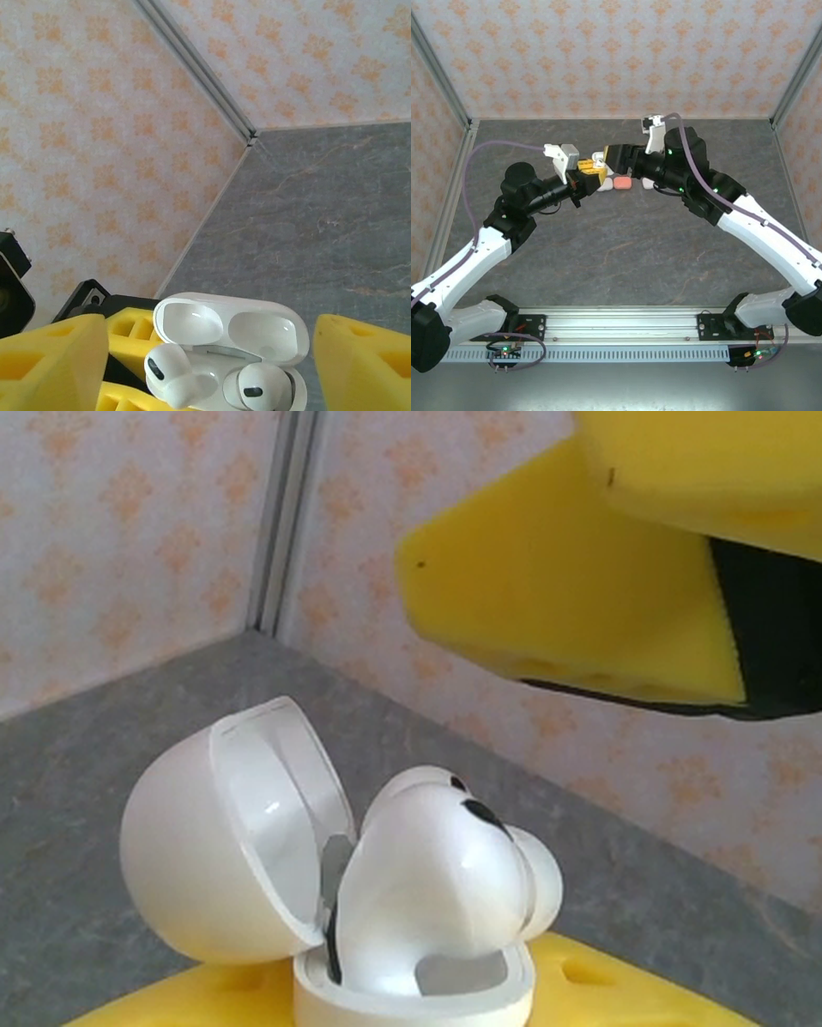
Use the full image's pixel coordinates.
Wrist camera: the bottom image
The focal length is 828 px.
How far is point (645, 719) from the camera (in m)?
0.758
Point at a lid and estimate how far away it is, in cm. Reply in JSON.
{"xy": [229, 833], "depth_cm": 7.4}
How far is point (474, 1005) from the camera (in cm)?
6.9
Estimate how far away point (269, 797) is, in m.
0.081
